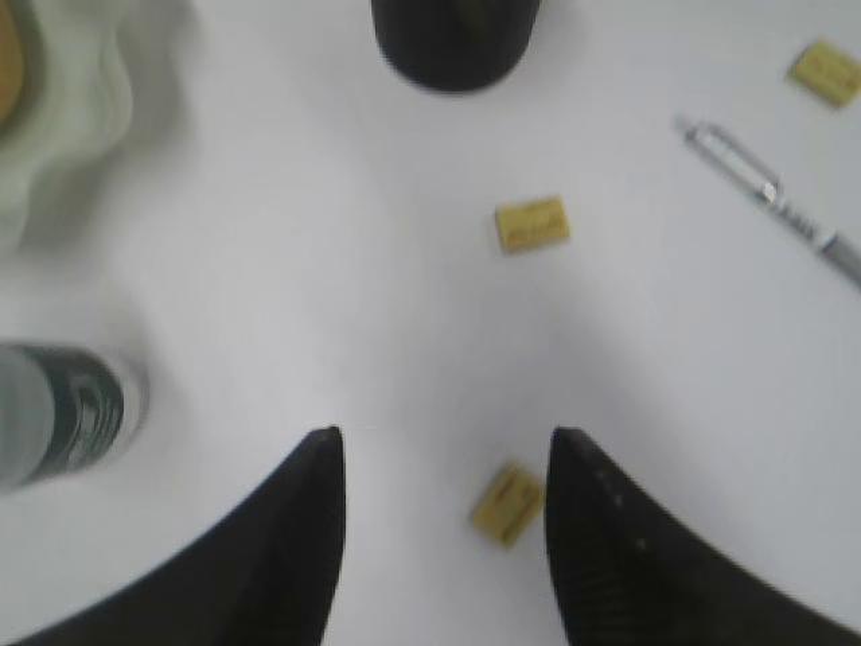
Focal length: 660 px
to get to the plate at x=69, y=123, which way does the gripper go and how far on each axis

left: 7 inches, up: 2 inches, forward: 8 inches

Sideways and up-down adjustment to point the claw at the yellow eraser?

right: 1 inch, down: 4 inches

